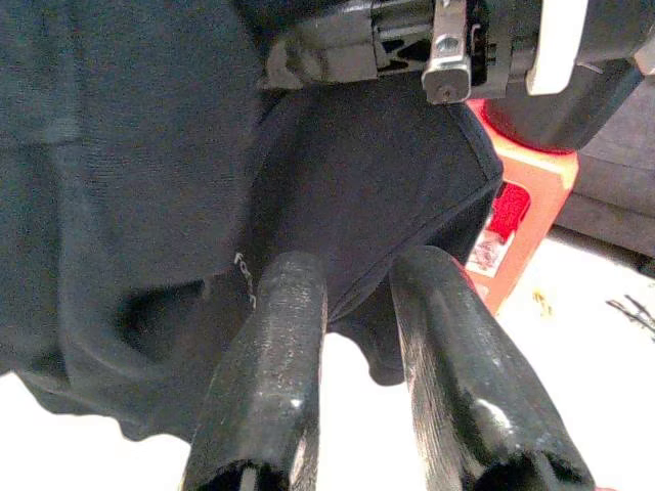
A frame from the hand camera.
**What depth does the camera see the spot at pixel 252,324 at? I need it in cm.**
6.7 cm

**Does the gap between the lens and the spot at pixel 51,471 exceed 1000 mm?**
no

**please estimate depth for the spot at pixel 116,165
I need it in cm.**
11.0 cm

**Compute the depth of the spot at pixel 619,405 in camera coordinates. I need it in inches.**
34.5 in

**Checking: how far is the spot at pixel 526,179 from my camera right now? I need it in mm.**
798 mm

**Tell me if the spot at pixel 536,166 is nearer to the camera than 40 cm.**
no

